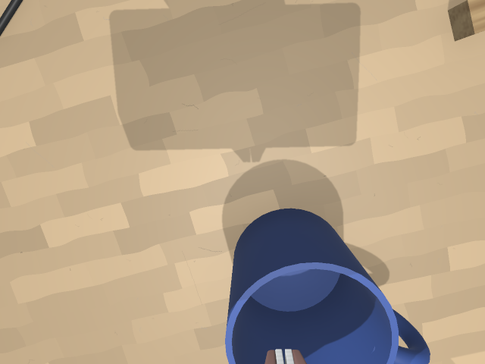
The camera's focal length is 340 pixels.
Q: Measure the gap from the fingertips to the cube.
A: ~20 cm
Q: The gripper must shift which way to line up with the mug, left or right?
A: right
Q: From this vantage point, how far off is the mug?
A: ~23 cm
